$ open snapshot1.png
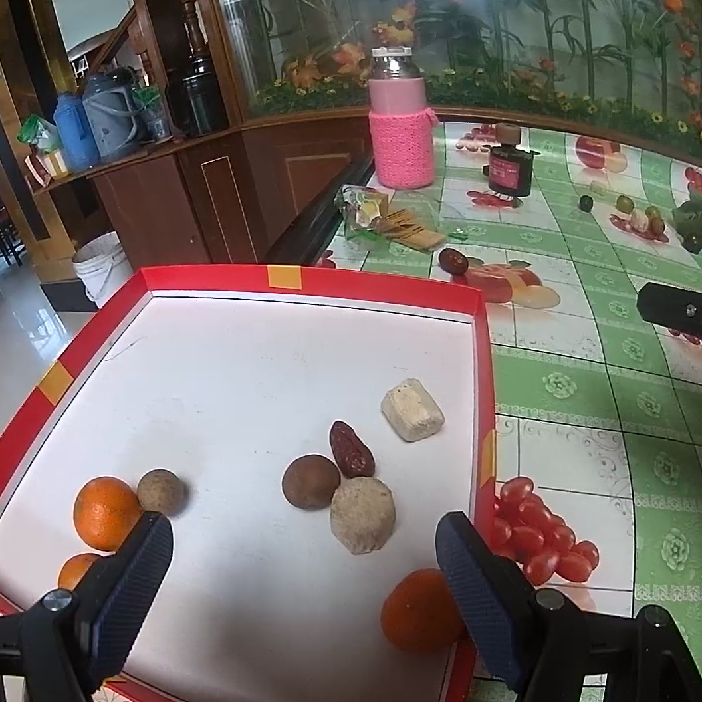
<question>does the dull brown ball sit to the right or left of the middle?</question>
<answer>left</answer>
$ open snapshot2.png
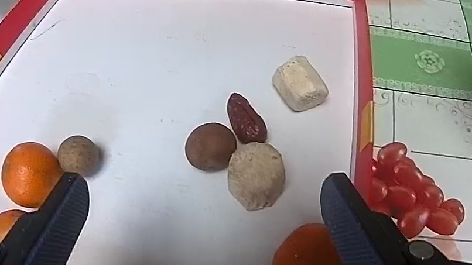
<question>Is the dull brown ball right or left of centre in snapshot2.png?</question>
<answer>left</answer>
